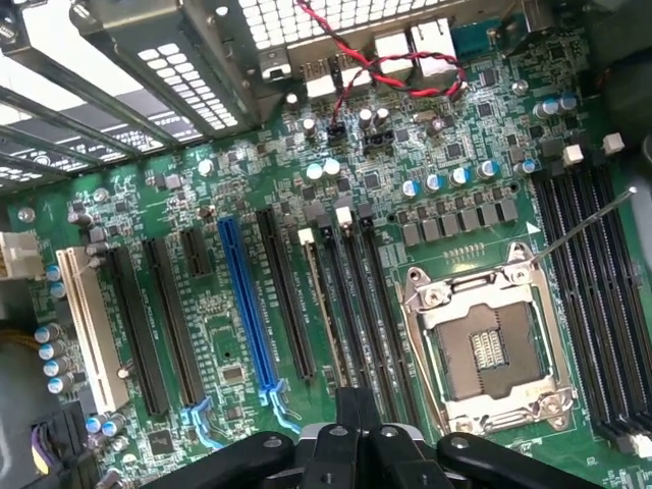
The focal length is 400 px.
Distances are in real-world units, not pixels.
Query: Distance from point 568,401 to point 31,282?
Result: That's roughly 12 inches.
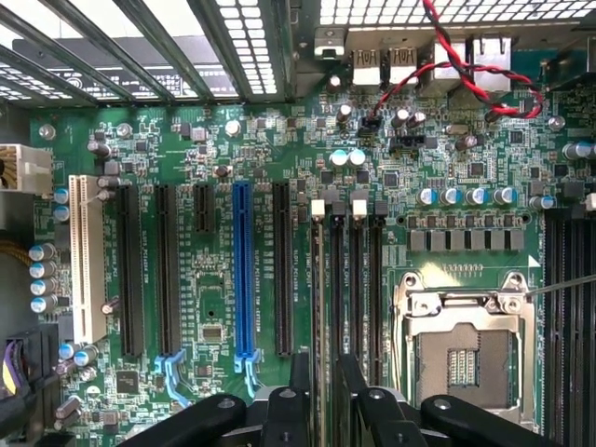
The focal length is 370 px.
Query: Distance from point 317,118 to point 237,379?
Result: That's roughly 6 inches.
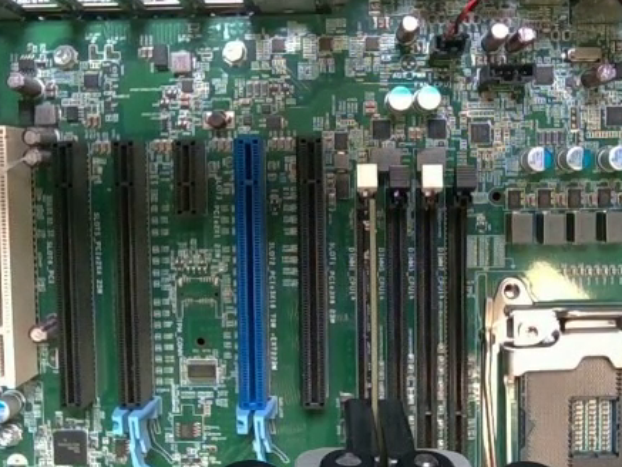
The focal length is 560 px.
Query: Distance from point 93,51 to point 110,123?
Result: That's roughly 1 inch.
